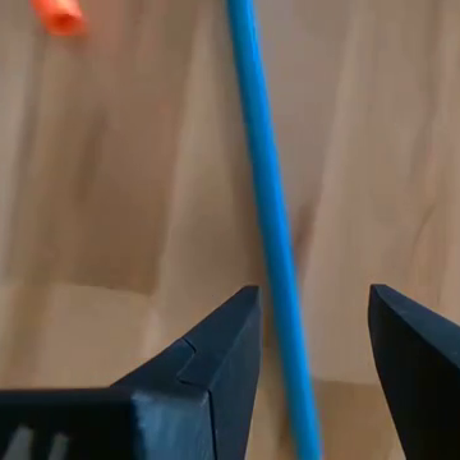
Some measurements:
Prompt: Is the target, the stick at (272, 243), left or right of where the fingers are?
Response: left

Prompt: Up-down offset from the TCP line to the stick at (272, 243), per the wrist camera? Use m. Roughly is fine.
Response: 0.01 metres up

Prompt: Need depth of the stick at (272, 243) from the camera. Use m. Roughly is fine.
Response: about 0.12 metres

